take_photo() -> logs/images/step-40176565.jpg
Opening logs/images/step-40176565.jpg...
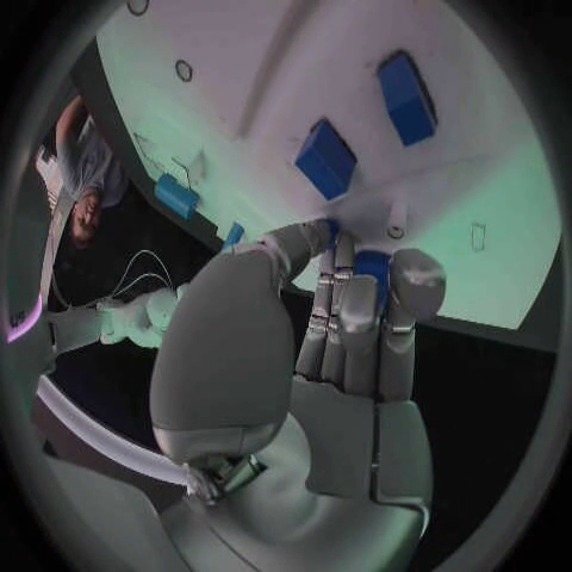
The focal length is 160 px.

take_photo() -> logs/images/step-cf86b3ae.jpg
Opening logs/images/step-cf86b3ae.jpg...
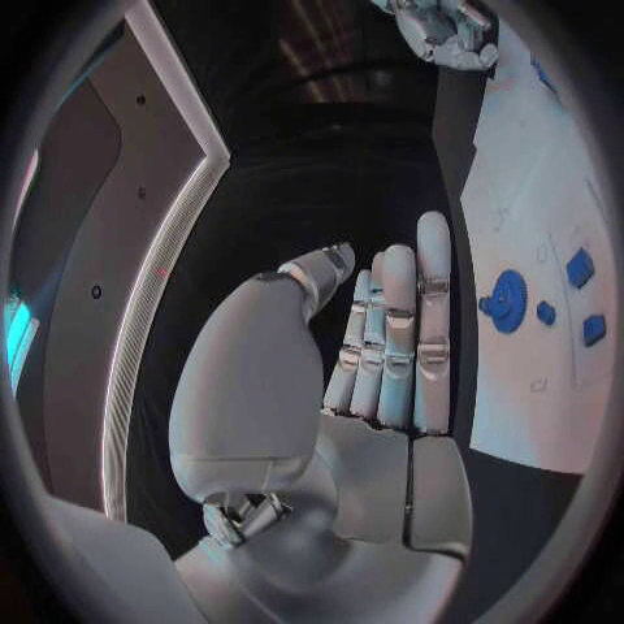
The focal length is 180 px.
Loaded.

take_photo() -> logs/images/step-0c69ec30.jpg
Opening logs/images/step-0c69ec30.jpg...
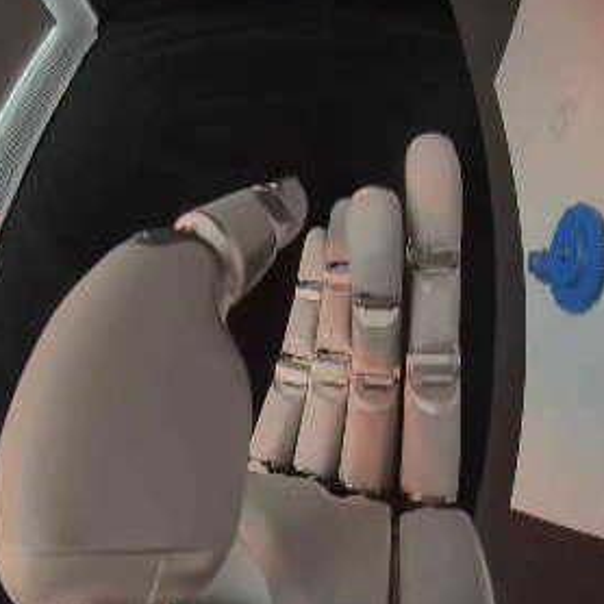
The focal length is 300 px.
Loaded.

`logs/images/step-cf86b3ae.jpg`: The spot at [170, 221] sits 1.41 m from the camera.
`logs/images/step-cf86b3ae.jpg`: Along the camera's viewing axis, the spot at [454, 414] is 0.25 m out.
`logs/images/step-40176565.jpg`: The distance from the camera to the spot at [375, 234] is 0.11 m.
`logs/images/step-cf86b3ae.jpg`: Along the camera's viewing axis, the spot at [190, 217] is 1.52 m out.
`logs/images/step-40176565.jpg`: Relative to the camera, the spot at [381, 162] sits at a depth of 0.06 m.
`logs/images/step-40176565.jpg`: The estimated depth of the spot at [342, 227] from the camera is 0.12 m.
